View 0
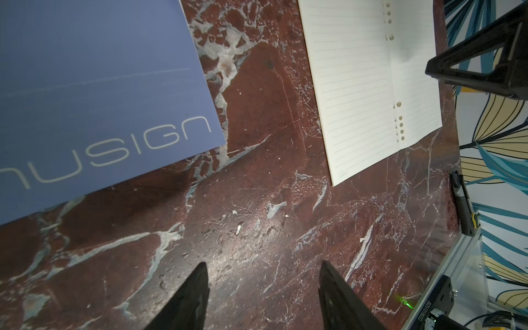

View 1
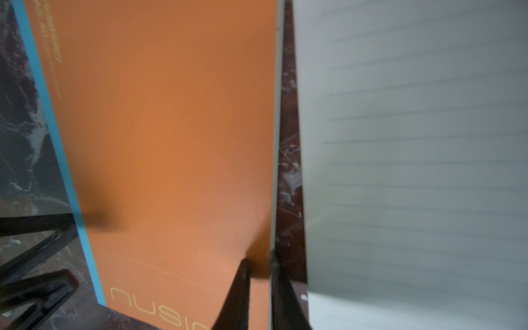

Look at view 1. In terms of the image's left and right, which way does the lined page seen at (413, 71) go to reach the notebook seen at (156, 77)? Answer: left
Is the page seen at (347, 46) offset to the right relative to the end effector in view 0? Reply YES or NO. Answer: YES
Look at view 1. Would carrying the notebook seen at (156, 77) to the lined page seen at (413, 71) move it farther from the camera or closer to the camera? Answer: closer
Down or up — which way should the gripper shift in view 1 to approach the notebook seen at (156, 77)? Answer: up
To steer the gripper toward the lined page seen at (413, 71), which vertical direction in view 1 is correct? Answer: up
